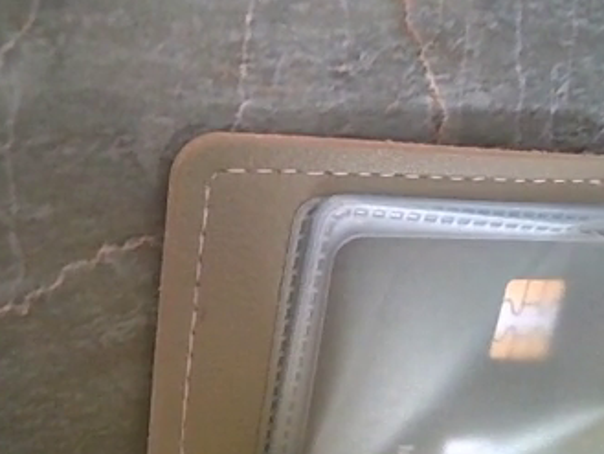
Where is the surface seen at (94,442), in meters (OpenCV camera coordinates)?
(-0.024, 0.025, 0.082)

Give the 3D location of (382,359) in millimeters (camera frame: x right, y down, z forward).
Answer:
(10, 16, 89)

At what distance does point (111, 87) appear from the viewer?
0.069 meters

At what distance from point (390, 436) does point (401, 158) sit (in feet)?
0.117

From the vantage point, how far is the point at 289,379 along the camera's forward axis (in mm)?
86

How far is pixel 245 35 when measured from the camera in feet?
0.240

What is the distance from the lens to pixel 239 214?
0.078 meters

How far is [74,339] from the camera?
7.6 centimetres

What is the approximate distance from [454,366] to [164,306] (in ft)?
0.125

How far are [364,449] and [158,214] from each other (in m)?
0.041

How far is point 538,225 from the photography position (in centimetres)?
9.2

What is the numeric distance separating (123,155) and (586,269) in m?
0.061

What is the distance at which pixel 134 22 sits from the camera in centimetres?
6.8

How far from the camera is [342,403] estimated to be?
8.9cm

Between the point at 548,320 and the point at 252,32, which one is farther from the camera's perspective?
the point at 548,320

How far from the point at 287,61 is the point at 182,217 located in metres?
0.020

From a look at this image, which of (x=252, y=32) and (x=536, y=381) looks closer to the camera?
(x=252, y=32)

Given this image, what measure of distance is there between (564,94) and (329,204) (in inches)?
1.46

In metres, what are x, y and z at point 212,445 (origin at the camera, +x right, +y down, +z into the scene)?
(-0.011, 0.027, 0.086)

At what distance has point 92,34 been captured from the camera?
2.61 inches
